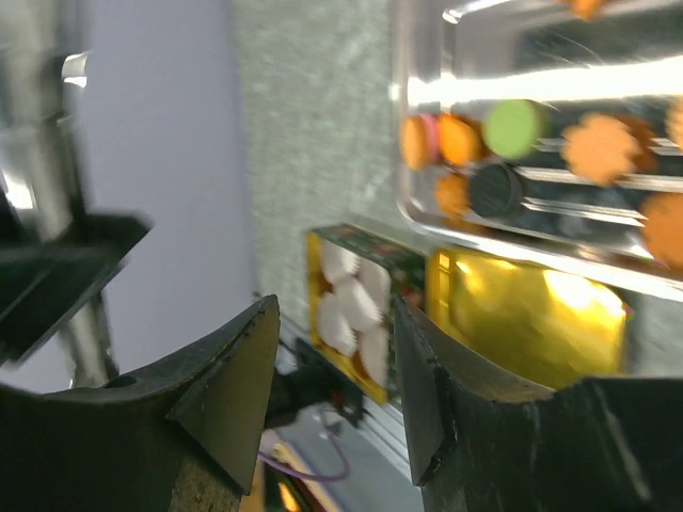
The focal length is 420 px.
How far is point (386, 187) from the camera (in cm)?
46.3
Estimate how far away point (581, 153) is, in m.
0.270
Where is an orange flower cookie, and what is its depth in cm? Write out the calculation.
Pixel: (603, 152)
Edge pixels: (605, 115), (605, 186)
Size in the image = 186 - 115 = 71 px
Real size ≈ 4.3 cm
Depth = focal length · real size / size in the image = 420 · 4.3 / 71 = 25.4 cm
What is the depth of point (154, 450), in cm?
5.8
